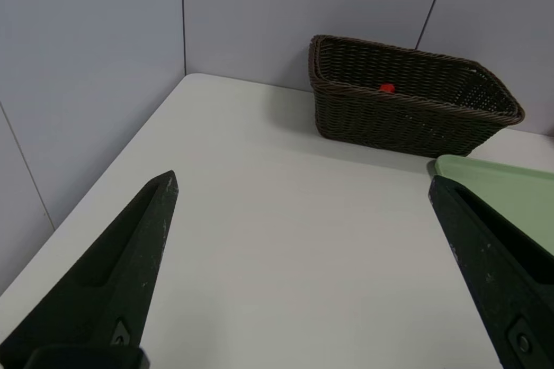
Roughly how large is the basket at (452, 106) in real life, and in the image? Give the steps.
Real span ≈ 27.1 cm
Opposite edges: (311, 83), (520, 121)
Span in the image = √((520 − 311)² + (121 − 83)²) = 212 px
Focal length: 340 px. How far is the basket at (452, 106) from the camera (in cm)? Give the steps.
Distance = focal length × real span ÷ span in the image = 340 × 27.1 ÷ 212 = 43.5 cm
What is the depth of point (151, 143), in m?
0.45
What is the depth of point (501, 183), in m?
0.49
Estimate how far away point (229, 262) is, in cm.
32.5
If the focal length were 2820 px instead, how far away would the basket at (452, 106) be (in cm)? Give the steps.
Distance = focal length × real span ÷ span in the image = 2820 × 27.1 ÷ 212 = 360.5 cm
